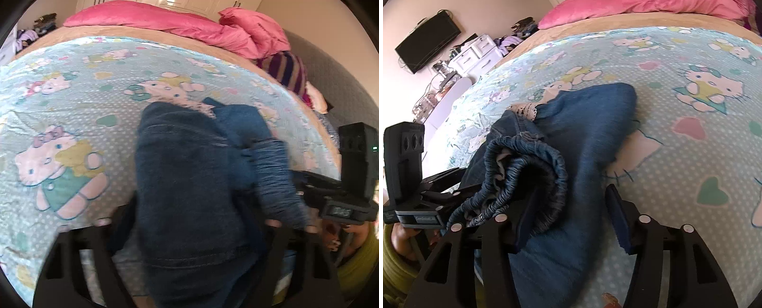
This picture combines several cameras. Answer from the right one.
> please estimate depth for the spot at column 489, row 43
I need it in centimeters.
Looks like 127.3 cm.
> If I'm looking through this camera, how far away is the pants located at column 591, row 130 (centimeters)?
Close to 13.1 cm.
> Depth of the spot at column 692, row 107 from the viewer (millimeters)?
Around 121 mm.
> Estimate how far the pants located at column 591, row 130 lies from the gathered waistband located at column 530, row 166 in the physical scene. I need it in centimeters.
~5.9 cm
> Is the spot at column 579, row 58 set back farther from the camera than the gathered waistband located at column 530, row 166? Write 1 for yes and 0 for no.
1
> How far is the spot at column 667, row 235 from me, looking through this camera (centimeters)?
6.3 cm from the camera.
